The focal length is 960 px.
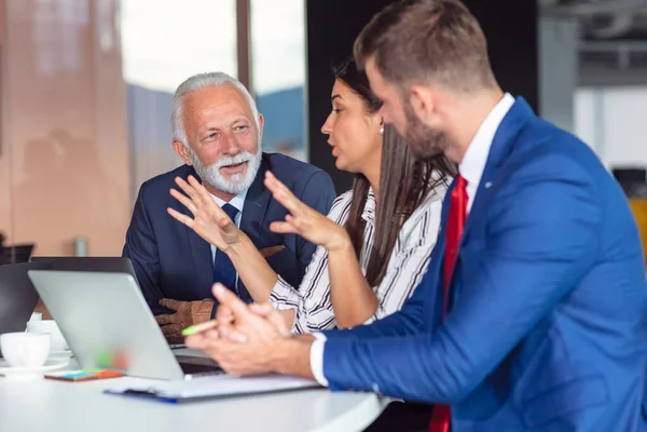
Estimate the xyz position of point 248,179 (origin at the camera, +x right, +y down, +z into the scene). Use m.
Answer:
(-0.26, -0.12, 3.26)

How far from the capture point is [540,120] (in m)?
1.86

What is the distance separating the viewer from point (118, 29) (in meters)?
5.64

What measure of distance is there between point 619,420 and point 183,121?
6.82 ft

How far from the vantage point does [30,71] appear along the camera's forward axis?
548cm

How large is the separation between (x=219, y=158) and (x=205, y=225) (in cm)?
58

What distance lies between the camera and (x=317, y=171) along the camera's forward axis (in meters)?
3.39

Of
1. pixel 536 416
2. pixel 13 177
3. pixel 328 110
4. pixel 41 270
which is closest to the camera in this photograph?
pixel 536 416

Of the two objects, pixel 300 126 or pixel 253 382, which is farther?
pixel 300 126

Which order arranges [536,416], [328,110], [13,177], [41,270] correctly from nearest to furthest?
1. [536,416]
2. [41,270]
3. [13,177]
4. [328,110]

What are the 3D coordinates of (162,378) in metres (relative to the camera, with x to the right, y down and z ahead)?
(-0.33, 0.33, 1.96)

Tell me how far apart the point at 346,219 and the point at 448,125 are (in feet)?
3.09

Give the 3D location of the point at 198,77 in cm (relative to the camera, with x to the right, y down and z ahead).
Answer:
(-44, -49, 339)

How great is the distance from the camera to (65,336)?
2107 mm

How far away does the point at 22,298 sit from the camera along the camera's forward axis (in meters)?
2.29

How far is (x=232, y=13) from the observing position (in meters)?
6.01

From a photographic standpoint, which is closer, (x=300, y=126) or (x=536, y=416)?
(x=536, y=416)

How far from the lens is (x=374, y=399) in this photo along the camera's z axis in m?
1.72

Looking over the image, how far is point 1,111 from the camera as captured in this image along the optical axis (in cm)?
543

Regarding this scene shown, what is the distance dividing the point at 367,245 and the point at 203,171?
890 mm

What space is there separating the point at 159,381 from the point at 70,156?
384cm

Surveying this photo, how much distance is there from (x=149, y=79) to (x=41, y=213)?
101 centimetres

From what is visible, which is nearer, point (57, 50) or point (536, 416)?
point (536, 416)
